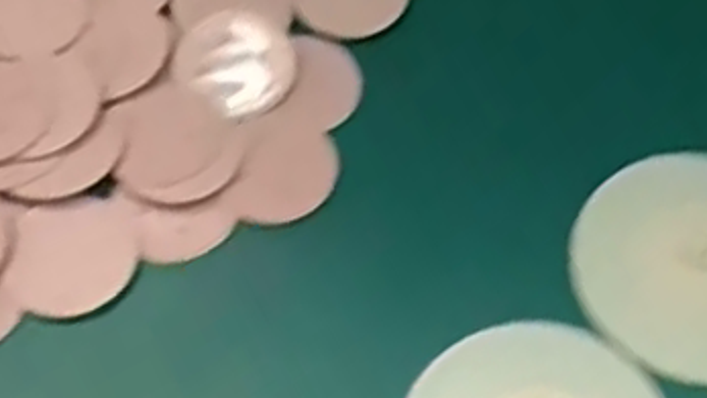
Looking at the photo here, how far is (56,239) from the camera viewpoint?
389 mm

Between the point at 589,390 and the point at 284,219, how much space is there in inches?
4.70

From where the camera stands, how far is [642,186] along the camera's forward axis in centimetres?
39.6

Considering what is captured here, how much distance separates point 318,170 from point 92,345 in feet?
0.317

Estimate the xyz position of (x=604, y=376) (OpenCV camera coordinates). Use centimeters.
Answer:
(7.9, 5.6, 35.7)

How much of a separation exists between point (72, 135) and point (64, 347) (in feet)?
0.244

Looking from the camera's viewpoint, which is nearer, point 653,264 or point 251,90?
point 653,264

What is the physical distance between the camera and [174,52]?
1.395 feet

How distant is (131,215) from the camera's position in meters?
0.395

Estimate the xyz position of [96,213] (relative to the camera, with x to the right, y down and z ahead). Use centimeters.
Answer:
(-8.6, 0.5, 39.5)

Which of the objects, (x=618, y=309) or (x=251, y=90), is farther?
(x=251, y=90)

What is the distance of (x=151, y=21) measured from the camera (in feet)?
1.418

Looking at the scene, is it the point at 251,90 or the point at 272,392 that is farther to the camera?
the point at 251,90

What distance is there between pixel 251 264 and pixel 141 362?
0.158ft

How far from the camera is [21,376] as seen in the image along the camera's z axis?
374 mm

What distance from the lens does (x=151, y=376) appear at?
378 mm

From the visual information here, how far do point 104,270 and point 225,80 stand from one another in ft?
0.273

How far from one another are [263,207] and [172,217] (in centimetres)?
3.1

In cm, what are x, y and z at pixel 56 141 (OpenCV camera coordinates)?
(-10.1, -1.9, 40.1)

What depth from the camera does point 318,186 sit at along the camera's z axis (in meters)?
0.405

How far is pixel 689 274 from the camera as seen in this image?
1.249ft
